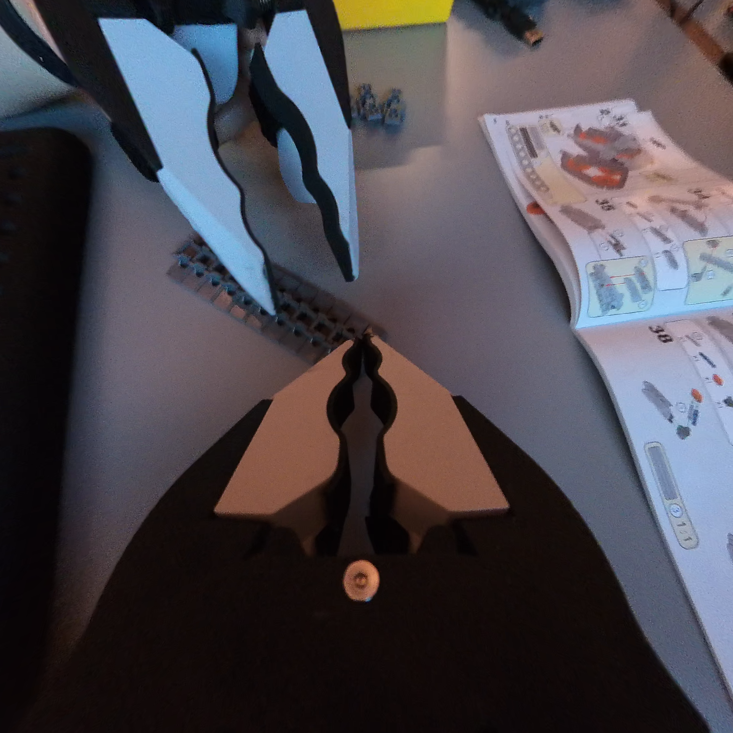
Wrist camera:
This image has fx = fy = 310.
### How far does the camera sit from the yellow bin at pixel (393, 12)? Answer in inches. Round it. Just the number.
10

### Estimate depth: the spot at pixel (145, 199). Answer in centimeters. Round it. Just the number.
21

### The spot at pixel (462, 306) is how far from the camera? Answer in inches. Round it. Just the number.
7

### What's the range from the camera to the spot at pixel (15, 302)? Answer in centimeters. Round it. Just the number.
15

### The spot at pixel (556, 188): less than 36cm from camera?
Yes

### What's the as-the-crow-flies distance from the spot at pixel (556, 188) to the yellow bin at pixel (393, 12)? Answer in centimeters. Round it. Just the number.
22

